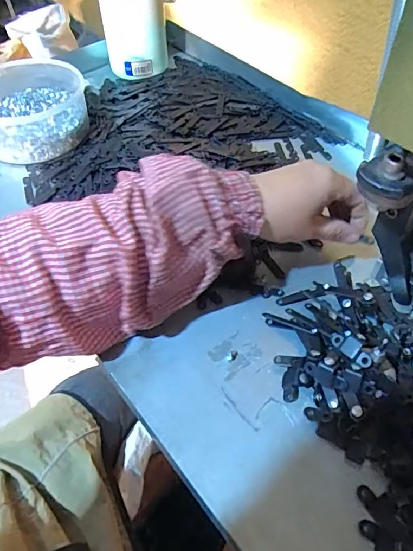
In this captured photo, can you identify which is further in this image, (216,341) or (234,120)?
(234,120)

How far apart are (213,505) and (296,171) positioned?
26.0cm

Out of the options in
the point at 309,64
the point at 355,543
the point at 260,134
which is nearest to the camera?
the point at 355,543

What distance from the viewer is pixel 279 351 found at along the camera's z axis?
0.372 m

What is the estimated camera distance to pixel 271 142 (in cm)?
54.9

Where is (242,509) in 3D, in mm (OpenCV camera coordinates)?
(24, 155, 303)

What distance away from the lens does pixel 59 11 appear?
187.7cm

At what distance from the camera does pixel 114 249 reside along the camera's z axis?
0.314 meters

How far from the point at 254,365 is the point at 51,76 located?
1.565ft

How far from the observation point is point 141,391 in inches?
14.04

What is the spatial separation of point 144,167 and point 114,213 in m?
0.051

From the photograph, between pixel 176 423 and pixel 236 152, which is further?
pixel 236 152

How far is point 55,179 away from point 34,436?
325 mm

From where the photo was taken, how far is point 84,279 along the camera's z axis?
1.038 feet

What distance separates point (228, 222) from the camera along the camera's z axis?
33.3cm

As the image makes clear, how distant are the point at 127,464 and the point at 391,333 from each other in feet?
1.311

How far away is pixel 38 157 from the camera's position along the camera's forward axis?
0.522 m

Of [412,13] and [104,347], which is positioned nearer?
[412,13]

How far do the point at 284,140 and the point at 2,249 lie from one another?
0.380m

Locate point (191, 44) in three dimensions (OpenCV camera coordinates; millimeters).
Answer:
(-24, -375, 677)

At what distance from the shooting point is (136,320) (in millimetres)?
341

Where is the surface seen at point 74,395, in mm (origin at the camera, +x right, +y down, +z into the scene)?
(-191, 172, 640)

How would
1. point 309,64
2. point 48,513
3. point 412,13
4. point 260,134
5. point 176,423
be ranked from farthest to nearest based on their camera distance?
point 309,64 > point 260,134 > point 48,513 > point 176,423 > point 412,13
